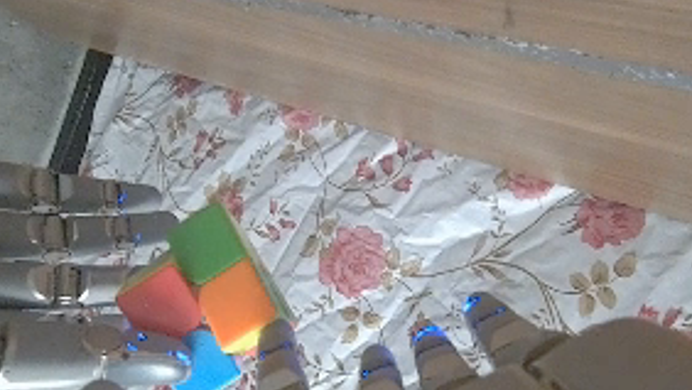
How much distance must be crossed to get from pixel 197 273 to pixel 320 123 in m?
0.50

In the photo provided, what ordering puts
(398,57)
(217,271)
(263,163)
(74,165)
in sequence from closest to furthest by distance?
1. (217,271)
2. (398,57)
3. (263,163)
4. (74,165)

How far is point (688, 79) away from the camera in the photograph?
0.949 ft

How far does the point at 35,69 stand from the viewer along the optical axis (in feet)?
2.88

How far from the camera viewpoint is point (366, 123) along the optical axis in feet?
2.06

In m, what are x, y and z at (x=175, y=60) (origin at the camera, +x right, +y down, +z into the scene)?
(-0.211, -0.149, 0.712)

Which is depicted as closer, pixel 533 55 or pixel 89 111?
pixel 533 55

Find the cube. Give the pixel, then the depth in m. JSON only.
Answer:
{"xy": [204, 293], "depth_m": 0.196}

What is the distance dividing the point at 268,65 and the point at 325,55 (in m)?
0.11

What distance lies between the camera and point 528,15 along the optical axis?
29.6 centimetres

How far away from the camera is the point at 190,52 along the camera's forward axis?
2.107 ft

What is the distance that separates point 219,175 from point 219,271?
0.55m

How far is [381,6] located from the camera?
1.154 ft

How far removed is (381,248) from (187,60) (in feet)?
1.02

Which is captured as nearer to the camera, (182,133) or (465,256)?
(465,256)

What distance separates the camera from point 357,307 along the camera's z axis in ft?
2.01

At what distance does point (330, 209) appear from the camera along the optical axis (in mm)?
653

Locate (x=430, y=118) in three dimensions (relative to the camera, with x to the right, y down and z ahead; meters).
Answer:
(0.078, -0.061, 0.516)
